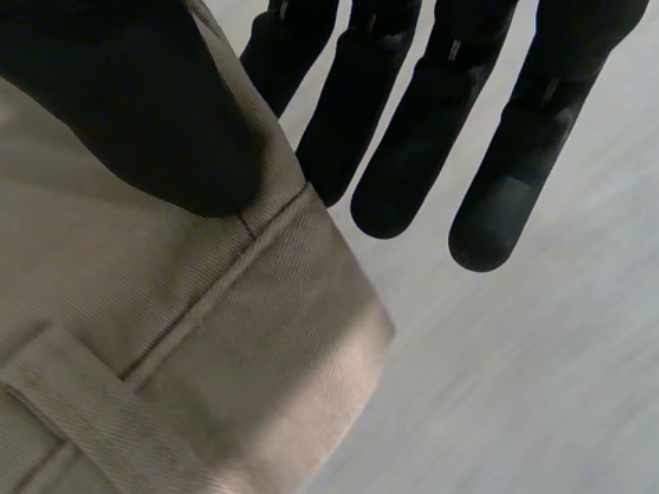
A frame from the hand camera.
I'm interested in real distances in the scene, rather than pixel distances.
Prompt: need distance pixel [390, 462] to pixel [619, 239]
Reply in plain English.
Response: I get 32.6 centimeters.

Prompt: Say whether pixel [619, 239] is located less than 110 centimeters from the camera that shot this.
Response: yes

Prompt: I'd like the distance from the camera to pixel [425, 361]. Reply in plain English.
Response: It's 54.6 centimeters away.

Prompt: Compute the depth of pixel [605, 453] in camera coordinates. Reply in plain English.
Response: Its depth is about 52.8 centimeters.

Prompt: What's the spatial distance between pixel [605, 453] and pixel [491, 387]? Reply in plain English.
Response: Looks like 12.2 centimeters.

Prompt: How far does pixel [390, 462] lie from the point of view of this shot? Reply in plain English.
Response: It's about 52.7 centimeters away.

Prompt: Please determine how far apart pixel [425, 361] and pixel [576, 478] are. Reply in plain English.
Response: 17.9 centimeters or so.

